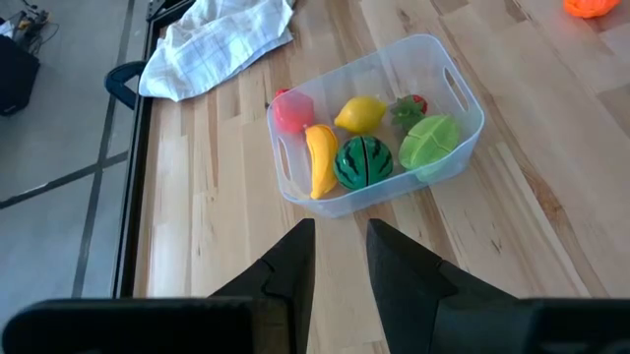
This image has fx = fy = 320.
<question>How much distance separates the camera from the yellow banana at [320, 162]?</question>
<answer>35.2 cm.</answer>
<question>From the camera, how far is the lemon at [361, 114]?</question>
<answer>35.8 cm.</answer>
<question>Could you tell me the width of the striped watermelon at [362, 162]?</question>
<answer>5.9 cm.</answer>
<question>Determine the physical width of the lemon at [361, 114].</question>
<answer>4.5 cm.</answer>
